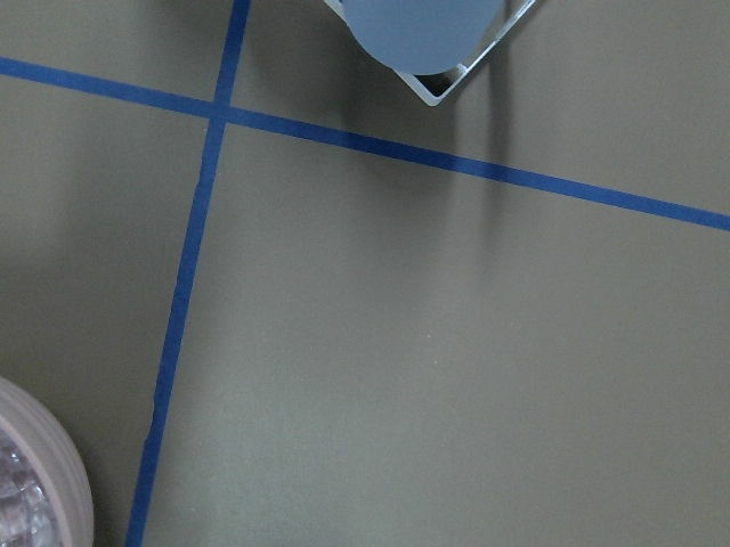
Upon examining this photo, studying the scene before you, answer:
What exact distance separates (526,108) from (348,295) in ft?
0.551

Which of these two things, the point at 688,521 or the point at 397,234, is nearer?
the point at 397,234

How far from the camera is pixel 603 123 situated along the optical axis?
349mm

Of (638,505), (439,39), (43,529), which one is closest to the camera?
(439,39)

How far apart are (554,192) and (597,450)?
0.176 meters

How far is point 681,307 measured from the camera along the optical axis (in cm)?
35.6

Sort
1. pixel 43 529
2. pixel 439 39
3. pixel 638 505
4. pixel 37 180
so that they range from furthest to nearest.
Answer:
pixel 638 505, pixel 37 180, pixel 43 529, pixel 439 39

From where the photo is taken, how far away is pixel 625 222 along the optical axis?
13.84 inches

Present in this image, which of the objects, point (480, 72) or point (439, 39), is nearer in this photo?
point (439, 39)

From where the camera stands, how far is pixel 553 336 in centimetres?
34.9

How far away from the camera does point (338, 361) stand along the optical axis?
33.7cm

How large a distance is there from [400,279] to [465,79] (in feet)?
0.446

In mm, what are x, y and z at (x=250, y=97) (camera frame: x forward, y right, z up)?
(328, -72, 109)

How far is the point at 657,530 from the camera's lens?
0.359 meters

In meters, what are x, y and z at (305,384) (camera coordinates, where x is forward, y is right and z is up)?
(0.336, -0.039, -0.072)

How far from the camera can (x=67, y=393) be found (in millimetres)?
322

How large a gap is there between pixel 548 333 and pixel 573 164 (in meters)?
0.113

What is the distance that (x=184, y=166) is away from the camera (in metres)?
0.325

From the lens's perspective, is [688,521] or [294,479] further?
[688,521]

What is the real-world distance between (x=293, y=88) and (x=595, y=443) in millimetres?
306

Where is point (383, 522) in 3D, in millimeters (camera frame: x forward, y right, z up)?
(342, 11, -163)

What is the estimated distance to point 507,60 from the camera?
13.46 inches

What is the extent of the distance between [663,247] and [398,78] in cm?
21.0
